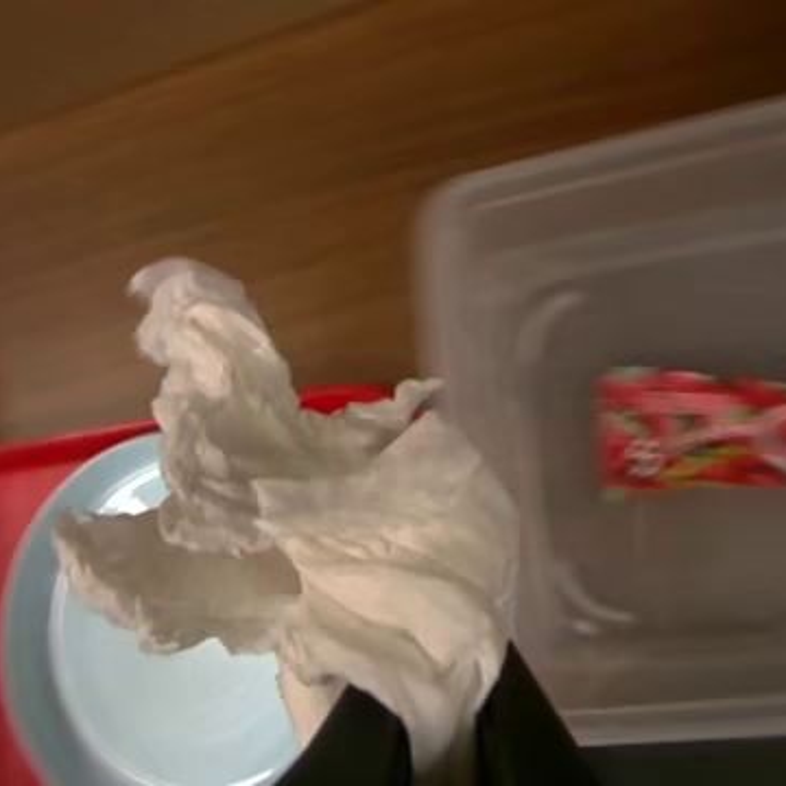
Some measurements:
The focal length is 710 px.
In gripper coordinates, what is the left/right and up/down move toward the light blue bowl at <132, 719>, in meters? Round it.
Left: 0.15 m / down: 0.21 m.
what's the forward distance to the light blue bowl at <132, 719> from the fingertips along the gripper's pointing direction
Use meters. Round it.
0.17 m.
